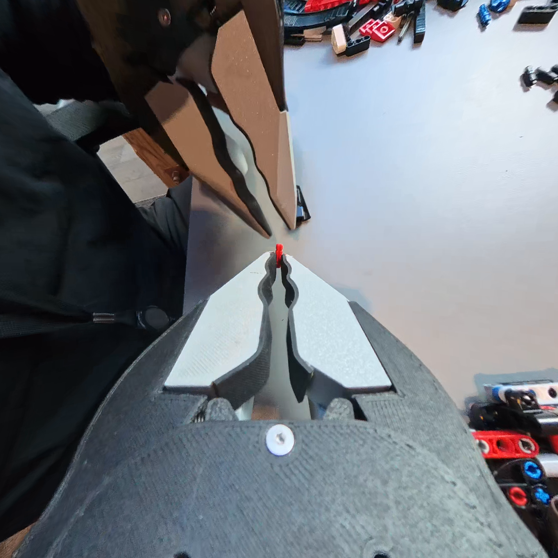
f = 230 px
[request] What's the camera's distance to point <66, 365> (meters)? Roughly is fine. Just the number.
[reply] 0.17
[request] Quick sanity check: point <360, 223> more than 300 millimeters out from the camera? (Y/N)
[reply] N.
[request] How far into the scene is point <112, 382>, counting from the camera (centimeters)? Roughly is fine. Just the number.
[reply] 20
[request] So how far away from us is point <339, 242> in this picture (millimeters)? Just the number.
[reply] 172
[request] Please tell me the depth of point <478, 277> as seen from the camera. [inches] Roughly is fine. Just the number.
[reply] 6
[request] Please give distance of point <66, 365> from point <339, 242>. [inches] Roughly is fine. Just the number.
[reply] 9
